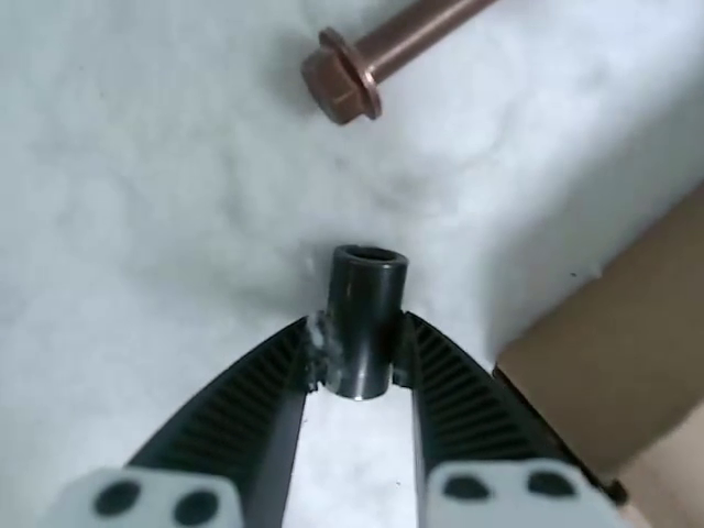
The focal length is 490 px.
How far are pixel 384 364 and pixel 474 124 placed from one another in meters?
0.074

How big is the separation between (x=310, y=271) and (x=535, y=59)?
3.54 inches

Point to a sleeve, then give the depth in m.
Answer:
[365, 319], 0.126 m

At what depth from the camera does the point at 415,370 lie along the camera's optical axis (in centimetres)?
11.1

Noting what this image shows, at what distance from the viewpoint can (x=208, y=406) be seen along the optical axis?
10.0cm

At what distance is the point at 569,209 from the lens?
0.157 meters

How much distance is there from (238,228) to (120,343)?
49 millimetres

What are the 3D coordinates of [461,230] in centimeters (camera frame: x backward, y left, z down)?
(-15.4, -3.1, -1.0)

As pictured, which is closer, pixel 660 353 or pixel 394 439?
pixel 660 353

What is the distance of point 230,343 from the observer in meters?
0.152

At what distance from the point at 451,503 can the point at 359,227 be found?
3.52 inches

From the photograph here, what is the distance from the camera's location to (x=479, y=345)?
16.5cm

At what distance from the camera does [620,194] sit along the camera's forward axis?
15.8cm

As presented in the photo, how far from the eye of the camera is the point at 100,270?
5.54 inches

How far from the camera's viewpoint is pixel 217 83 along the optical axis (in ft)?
0.433

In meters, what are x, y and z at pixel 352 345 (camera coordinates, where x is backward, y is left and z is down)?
(-0.128, 0.002, 0.021)
